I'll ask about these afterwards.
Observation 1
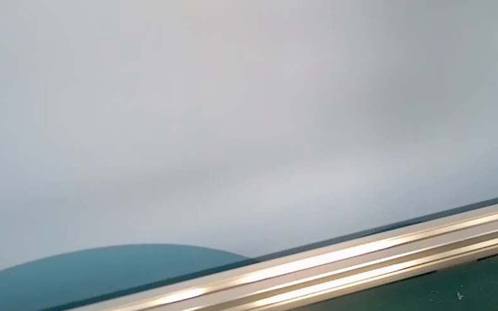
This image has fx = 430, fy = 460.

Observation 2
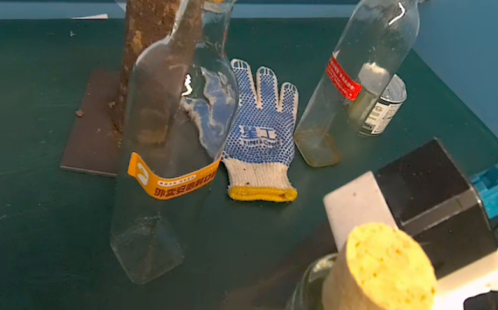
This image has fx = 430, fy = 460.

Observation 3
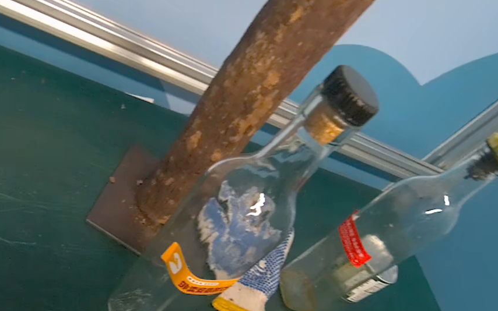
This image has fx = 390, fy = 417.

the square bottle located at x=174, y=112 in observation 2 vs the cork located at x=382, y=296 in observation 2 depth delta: 13.2 centimetres
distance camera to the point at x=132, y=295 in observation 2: 35.9 centimetres
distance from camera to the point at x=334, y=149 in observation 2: 49.3 centimetres
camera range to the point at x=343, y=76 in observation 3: 20.6 centimetres
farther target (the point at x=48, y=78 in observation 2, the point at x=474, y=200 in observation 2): The point at x=48, y=78 in observation 2
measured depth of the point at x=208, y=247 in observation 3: 24.1 centimetres
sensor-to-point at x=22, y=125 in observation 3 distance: 39.9 centimetres
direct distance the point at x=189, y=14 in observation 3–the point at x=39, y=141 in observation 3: 24.4 centimetres
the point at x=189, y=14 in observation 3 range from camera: 53.3 centimetres
